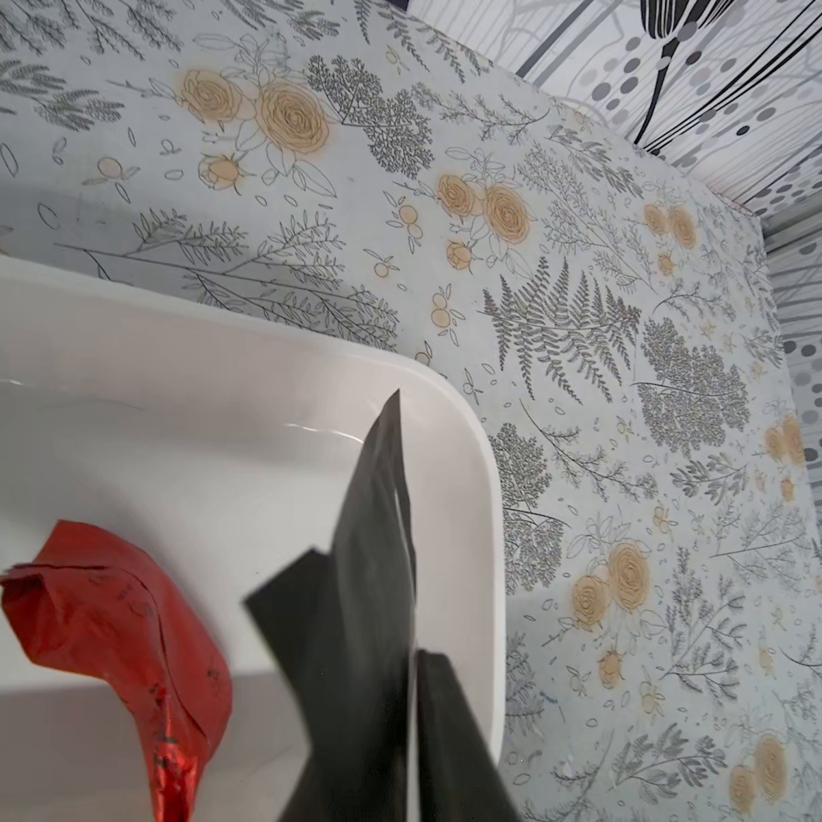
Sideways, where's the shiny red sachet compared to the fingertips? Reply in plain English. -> Measured sideways from the fingers, the position of the shiny red sachet is 3.0 inches to the left.
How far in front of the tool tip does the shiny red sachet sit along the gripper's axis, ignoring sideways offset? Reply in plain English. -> For the fingertips to be even with the shiny red sachet, the arm must advance 1.0 inches.
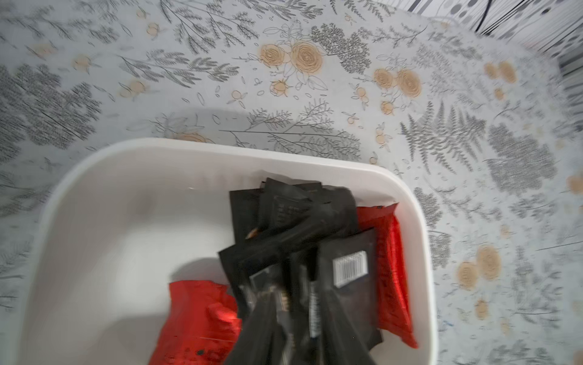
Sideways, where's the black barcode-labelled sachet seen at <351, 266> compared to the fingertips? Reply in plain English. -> Measured sideways from the fingers, the position of the black barcode-labelled sachet seen at <351, 266> is 1.6 inches to the right.
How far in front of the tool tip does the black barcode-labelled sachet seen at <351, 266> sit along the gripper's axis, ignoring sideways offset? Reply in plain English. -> For the fingertips to be even with the black barcode-labelled sachet seen at <351, 266>, the arm must advance 1.8 inches.
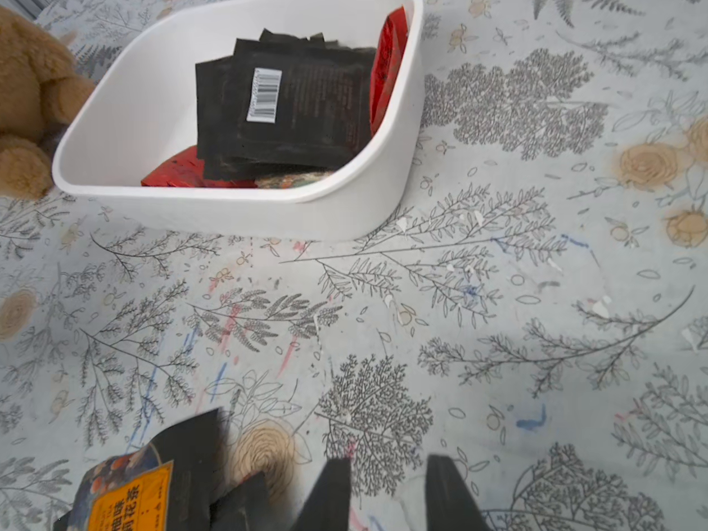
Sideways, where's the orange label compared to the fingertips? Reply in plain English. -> Measured sideways from the fingers, the position of the orange label is 5.0 inches to the left.
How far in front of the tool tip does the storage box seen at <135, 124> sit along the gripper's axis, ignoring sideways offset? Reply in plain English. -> For the fingertips to be even with the storage box, the arm must advance 9.9 inches.
